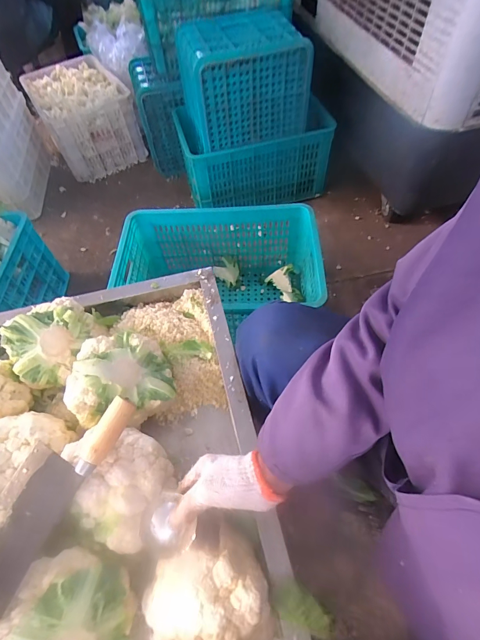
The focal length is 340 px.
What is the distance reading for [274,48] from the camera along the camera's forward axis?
0.93m

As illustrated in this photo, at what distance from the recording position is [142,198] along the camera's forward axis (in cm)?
135.1

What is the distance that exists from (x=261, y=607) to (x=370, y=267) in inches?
41.78

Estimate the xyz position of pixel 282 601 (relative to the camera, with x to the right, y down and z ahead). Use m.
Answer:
(0.050, 0.333, 0.404)

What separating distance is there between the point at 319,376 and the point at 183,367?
0.29 metres

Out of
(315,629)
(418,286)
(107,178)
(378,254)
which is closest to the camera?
(418,286)

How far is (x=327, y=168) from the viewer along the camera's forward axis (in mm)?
1341

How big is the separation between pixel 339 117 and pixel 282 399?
44.85 inches

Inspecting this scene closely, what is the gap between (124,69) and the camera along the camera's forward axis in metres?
1.37

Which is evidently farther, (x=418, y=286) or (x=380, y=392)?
(x=380, y=392)

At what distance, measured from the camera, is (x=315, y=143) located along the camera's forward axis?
1.23 m

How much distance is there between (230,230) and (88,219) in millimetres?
664

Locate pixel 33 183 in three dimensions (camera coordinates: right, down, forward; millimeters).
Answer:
(-801, -529, 1328)

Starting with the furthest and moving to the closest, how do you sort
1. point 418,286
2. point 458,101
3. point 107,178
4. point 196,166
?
point 107,178 → point 196,166 → point 458,101 → point 418,286

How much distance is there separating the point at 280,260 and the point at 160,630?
960 mm

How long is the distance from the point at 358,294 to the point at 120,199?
3.199 feet

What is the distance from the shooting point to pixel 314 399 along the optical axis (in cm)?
37.6

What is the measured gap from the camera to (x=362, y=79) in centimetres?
104.3

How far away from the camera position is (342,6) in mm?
1019

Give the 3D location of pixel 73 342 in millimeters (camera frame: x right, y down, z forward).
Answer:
(-287, 40, 590)

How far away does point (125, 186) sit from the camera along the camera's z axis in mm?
1379

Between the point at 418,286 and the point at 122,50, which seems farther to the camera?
the point at 122,50

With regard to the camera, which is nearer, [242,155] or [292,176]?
[242,155]
